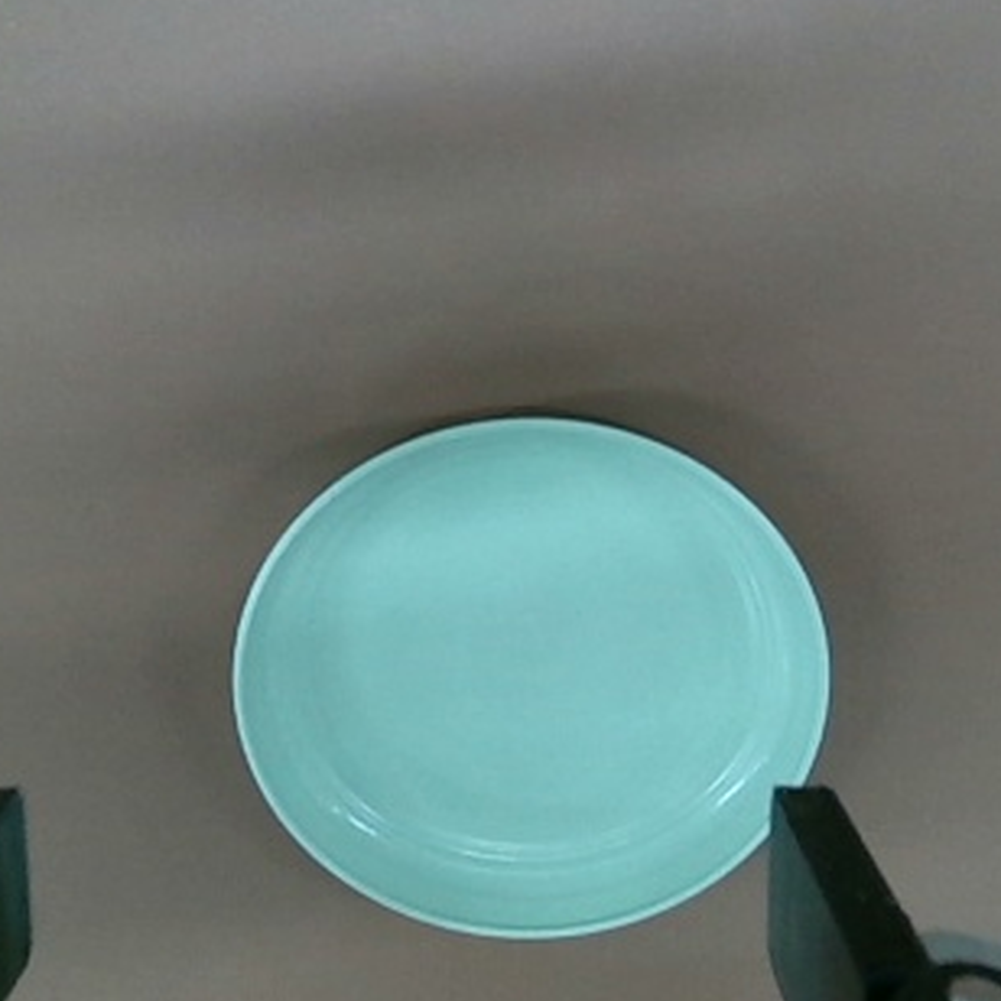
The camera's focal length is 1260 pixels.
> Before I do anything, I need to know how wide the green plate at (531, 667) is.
about 19.5 cm
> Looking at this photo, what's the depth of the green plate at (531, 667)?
about 43.7 cm
